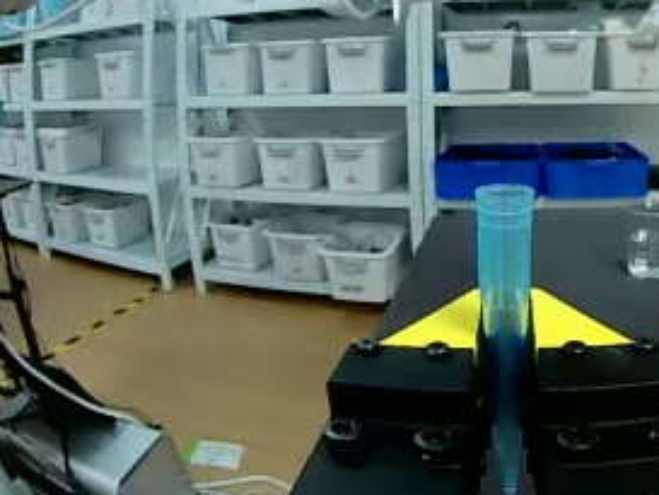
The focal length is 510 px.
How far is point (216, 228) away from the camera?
2.523 meters

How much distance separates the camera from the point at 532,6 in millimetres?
1883

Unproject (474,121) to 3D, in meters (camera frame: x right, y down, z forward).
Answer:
(0.712, -0.620, 2.390)

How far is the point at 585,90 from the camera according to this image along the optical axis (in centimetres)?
165.5

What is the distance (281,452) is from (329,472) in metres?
1.464

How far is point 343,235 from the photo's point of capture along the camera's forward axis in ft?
7.771

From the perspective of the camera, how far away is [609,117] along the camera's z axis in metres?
2.138

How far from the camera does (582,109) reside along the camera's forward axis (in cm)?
217.7

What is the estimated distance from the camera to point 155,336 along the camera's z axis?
2.147 meters

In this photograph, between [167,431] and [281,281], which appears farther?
[281,281]

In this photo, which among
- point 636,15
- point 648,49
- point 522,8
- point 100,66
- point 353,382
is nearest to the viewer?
point 353,382

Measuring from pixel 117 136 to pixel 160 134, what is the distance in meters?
0.428

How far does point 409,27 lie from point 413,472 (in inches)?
79.52

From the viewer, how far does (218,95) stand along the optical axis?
7.703ft

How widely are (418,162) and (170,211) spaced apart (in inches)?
61.45

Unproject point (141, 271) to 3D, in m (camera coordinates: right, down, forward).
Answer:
(-1.129, 0.200, 2.897)

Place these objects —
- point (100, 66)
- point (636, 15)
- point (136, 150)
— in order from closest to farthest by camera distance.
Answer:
point (636, 15) < point (100, 66) < point (136, 150)

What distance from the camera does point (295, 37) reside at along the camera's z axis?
2.533 meters

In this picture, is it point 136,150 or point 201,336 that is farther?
point 136,150

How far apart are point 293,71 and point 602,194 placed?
1.402 m

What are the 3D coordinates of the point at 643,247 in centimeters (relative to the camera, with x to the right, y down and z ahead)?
(34.8, 1.4, 50.1)

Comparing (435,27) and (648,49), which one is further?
(435,27)

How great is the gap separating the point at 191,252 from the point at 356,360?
2.602 m
